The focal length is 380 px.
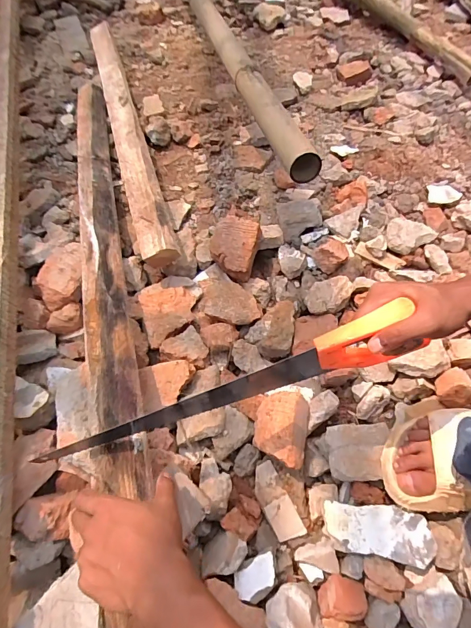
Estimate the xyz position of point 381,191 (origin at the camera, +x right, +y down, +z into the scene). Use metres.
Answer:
(0.301, -0.252, 0.778)

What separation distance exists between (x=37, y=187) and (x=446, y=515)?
0.957 meters

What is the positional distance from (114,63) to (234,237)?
651mm

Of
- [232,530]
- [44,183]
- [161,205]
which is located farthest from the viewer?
[44,183]

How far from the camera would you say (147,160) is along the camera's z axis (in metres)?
0.755

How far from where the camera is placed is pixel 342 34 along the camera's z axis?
1.161 meters

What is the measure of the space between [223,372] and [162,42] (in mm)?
1059

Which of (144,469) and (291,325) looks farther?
(291,325)

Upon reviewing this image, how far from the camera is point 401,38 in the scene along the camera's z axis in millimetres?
1151

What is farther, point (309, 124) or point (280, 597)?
point (309, 124)

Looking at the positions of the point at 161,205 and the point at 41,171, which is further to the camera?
the point at 41,171

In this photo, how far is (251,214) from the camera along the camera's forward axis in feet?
2.596

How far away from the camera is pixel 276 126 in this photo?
61.7 cm

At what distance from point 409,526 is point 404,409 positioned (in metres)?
0.157

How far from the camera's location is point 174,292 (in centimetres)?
66.6

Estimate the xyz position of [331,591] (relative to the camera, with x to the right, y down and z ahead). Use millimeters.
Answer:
(120, 349, 475)

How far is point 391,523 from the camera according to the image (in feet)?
1.603

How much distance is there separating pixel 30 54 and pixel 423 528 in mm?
1512

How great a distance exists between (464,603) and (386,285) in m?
0.415

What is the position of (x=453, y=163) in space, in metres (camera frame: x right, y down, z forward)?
(0.478, -0.329, 0.828)

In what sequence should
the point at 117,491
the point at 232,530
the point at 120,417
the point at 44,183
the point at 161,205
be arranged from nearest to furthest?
1. the point at 117,491
2. the point at 120,417
3. the point at 232,530
4. the point at 161,205
5. the point at 44,183

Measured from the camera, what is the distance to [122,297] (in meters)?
0.588

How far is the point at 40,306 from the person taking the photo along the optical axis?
62.7cm
